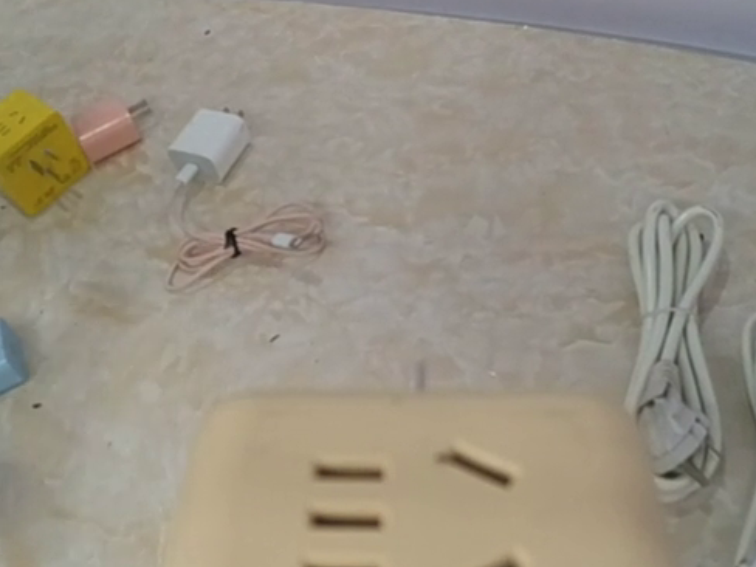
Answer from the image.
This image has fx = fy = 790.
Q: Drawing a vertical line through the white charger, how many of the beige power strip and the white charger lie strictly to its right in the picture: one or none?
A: One.
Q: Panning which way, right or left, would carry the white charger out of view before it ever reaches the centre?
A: Right.
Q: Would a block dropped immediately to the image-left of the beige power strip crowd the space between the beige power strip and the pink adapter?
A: Yes.
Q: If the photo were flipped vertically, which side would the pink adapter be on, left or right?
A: Left.
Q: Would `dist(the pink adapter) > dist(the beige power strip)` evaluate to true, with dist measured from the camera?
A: Yes.
